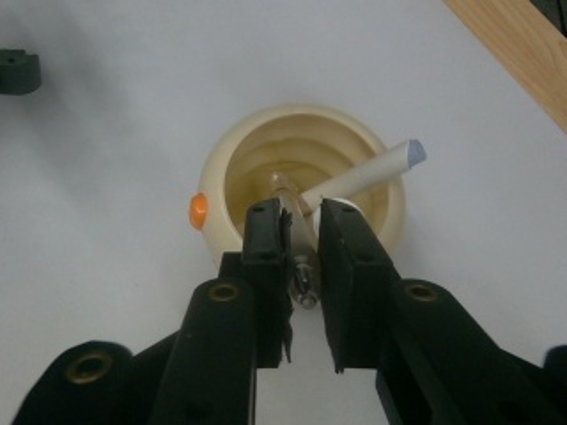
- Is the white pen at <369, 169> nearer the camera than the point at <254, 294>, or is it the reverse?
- the point at <254, 294>
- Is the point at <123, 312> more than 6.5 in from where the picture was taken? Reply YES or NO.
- YES
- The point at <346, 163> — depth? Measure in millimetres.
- 218 mm
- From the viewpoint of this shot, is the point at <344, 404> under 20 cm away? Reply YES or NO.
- NO
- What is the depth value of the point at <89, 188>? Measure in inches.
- 10.6 in
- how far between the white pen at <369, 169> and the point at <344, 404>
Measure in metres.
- 0.159 m
